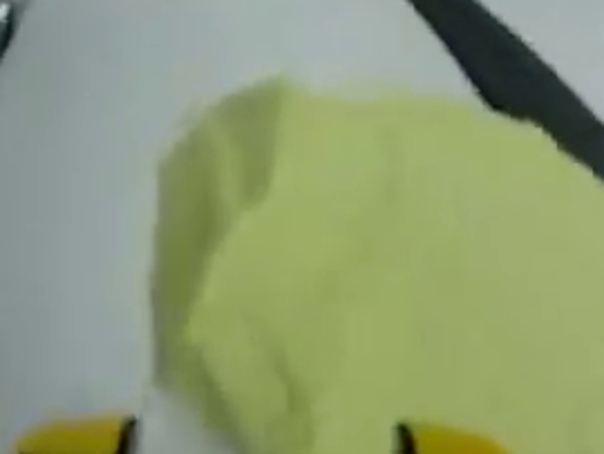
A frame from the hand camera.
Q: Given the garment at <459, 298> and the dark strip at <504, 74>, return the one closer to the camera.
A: The garment, I think.
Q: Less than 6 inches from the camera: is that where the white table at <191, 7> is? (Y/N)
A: N
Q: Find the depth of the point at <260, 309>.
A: The camera is 6.8 inches from the point at <260, 309>.
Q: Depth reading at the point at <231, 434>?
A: Depth: 6.1 inches.
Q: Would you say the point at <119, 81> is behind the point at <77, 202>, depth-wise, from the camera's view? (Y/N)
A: Y
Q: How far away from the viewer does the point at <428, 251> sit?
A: It's about 8.5 inches away.
